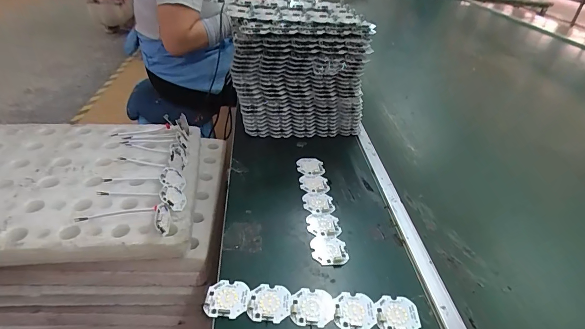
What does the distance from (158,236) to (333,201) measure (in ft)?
0.887

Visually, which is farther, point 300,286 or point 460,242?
point 460,242

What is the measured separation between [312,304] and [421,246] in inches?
7.29

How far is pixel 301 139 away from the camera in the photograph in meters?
0.711

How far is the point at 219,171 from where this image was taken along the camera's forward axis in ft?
2.467

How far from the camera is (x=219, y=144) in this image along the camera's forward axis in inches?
32.64

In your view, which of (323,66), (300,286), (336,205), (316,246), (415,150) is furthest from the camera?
(415,150)

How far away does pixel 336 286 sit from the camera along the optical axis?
1.398 feet

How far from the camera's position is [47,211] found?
1.809 feet

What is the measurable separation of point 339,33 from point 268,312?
0.460 meters

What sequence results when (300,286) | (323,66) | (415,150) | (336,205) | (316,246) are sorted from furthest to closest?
(415,150)
(323,66)
(336,205)
(316,246)
(300,286)

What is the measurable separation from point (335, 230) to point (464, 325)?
189 mm

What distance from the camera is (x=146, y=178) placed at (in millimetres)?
634

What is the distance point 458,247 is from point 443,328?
14.7 cm

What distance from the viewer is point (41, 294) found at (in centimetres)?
55.9

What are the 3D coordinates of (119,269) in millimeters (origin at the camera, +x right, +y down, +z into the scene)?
(-270, 163, 552)

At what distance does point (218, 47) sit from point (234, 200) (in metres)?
0.869

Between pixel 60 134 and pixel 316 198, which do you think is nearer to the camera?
pixel 316 198

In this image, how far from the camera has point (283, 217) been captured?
1.684ft

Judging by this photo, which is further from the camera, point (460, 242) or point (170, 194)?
point (170, 194)

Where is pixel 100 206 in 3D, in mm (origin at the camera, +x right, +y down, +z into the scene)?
(-308, 67, 570)

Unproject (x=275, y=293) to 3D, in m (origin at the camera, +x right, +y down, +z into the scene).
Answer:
(-0.019, 0.149, 0.410)

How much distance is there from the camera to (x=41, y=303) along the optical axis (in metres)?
0.570
